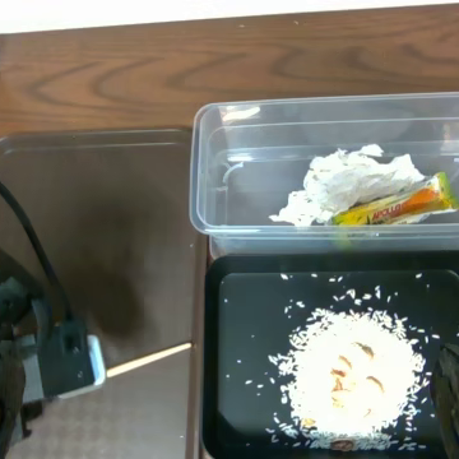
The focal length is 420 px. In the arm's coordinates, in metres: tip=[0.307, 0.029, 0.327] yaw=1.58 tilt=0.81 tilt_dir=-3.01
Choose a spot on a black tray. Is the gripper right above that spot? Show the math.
Black tray: at (448, 298)
Going straight down, the gripper lands at: (264, 387)
Error right in the picture ≈ 0.184 m
Error up in the picture ≈ 0.082 m
Picture right, in the arm's axes = (cos(yaw), sin(yaw)) = (cos(1.58), sin(1.58)) = (-0.009, 1.000)
Picture up, in the arm's axes = (-sin(yaw), cos(yaw)) = (-1.000, -0.009)
Move = error right · picture right + error up · picture up = 0.184 · (-0.009, 1.000) + 0.082 · (-1.000, -0.009) = (-0.084, 0.183) m
Target = tip + move = (0.307, 0.029) + (-0.084, 0.183) = (0.223, 0.212) m
Length of the move = √((-0.084)² + 0.183²) = 0.201 m
Lined up (within 0.02 m)? 0.201 ≥ 0.02, so no
